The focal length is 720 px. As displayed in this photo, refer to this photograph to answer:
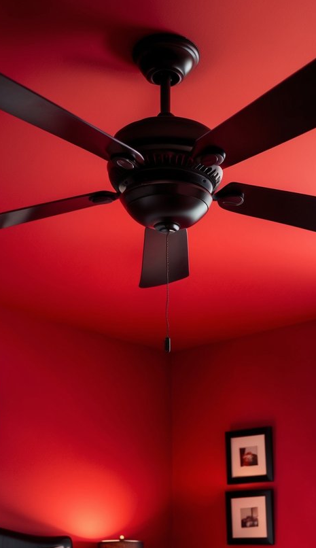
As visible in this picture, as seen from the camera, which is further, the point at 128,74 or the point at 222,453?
the point at 222,453

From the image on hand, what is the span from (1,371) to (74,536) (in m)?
1.24

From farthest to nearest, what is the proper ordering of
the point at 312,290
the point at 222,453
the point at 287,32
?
the point at 222,453, the point at 312,290, the point at 287,32

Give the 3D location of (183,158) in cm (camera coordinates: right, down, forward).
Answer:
(7, -33, 209)

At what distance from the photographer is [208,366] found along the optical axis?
223 inches

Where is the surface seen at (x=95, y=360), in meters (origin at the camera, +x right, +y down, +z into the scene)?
(-0.47, 0.64, 5.35)

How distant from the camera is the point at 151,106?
8.35ft

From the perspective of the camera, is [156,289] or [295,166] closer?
[295,166]

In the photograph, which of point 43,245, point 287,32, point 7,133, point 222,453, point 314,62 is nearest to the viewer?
point 314,62

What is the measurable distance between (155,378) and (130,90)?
365 centimetres

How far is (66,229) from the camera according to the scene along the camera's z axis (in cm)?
356

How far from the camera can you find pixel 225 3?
81.1 inches

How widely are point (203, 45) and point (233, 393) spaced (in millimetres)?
3588

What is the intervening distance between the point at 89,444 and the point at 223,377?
115cm

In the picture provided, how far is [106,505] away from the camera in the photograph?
5.12m

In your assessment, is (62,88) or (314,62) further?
(62,88)

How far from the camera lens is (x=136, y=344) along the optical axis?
5.69 meters

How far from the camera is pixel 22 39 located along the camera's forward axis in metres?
2.18

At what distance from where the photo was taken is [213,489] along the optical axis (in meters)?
5.36

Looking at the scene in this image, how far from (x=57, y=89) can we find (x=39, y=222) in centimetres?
111

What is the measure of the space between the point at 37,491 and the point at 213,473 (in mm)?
1397

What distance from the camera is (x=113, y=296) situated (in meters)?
4.52

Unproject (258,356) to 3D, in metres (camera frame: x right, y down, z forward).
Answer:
(0.75, 0.61, 5.32)
